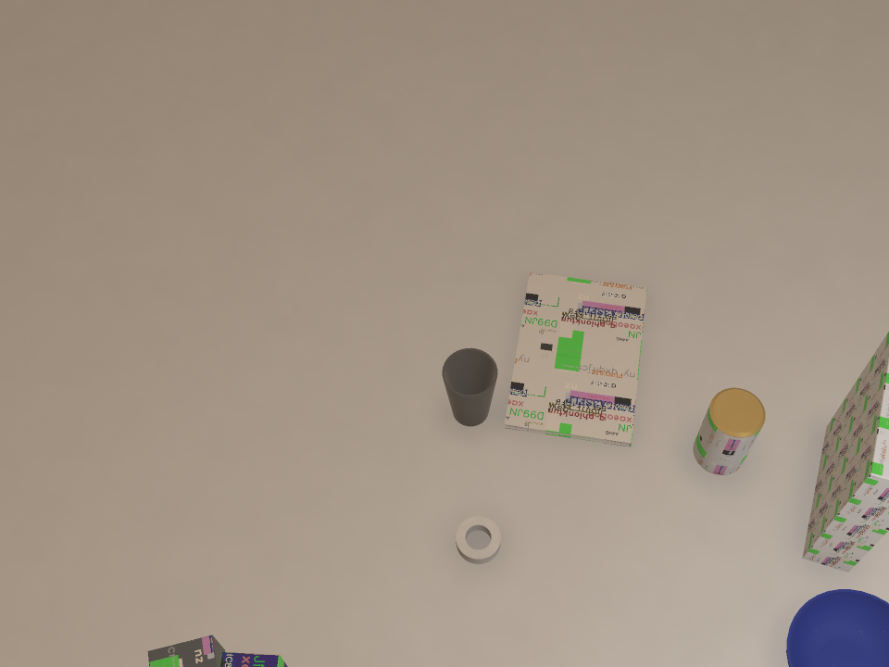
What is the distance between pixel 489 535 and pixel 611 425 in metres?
0.218

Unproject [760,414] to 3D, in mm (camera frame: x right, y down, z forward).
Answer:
(376, 96, 1258)

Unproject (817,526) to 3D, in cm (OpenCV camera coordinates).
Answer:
(44.3, 23.0, 125.6)

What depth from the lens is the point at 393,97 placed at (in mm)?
1694

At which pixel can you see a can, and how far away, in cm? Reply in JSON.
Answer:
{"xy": [729, 431], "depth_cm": 124.9}

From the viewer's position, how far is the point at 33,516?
135.0 cm

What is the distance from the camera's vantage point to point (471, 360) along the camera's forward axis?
1.352m

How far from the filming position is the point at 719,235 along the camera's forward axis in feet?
5.049

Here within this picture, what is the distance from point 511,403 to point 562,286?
0.198 meters

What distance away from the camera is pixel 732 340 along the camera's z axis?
4.757 feet

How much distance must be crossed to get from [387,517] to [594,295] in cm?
42.7

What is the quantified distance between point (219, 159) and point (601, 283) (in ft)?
2.041

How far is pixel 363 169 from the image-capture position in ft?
5.318

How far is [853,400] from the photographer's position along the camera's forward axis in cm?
125.5

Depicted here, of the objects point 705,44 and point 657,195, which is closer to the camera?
point 657,195

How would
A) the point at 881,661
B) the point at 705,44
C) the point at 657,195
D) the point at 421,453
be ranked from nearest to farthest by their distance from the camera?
the point at 881,661
the point at 421,453
the point at 657,195
the point at 705,44

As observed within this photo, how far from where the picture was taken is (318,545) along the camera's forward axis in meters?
1.320
